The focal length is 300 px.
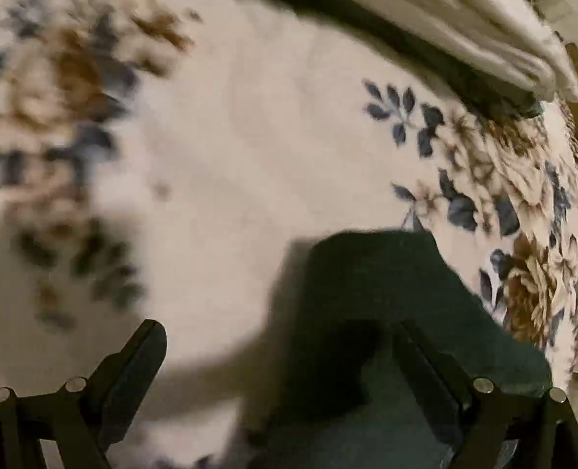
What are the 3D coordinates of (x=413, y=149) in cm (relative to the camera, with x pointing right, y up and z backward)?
(9.7, 6.6, -21.2)

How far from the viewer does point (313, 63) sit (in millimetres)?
195

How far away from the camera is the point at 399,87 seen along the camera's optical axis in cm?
21.6

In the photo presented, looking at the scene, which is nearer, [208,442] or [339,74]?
[208,442]

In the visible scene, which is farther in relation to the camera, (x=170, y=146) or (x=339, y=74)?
(x=339, y=74)

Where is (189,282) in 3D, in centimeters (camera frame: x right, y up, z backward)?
(-5.3, -2.6, -15.2)

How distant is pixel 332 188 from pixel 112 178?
0.434 feet

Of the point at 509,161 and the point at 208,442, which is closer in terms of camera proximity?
the point at 208,442

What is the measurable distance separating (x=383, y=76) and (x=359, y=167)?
0.304ft

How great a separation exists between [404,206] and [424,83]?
0.127 m

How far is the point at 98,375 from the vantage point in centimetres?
6.7

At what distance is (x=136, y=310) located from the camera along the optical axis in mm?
141

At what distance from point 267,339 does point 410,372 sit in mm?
90

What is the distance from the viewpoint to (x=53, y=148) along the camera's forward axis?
130 mm

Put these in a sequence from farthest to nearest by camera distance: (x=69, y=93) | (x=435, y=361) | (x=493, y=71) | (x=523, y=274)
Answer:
(x=523, y=274) > (x=493, y=71) > (x=69, y=93) > (x=435, y=361)

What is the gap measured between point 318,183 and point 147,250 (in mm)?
109

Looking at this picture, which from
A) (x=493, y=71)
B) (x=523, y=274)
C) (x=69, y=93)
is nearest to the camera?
(x=69, y=93)

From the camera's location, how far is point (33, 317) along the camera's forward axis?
0.393 ft

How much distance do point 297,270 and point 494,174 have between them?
0.741 feet

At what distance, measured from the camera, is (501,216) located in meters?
0.242

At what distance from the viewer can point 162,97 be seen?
0.503ft

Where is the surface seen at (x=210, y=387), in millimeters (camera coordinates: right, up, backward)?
(-44, -87, -149)

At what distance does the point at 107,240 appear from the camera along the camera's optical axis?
0.457 feet
